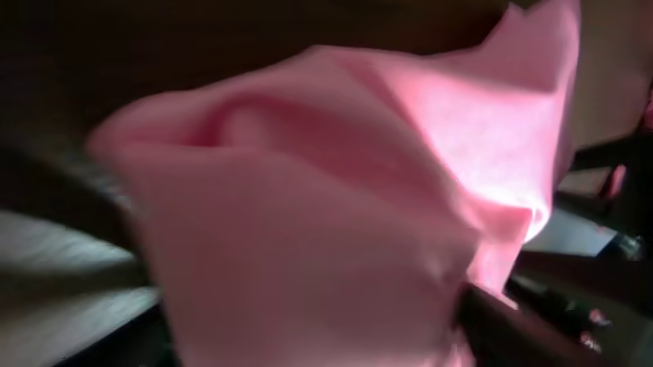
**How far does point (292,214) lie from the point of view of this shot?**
89 mm.

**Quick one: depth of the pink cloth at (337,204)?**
95 mm.

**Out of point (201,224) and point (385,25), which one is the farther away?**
Point (385,25).

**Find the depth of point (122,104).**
75 mm.

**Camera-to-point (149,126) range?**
78 mm.

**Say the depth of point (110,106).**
74 mm.

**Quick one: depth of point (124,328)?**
66 mm.

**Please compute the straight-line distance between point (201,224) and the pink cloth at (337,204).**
37 mm.

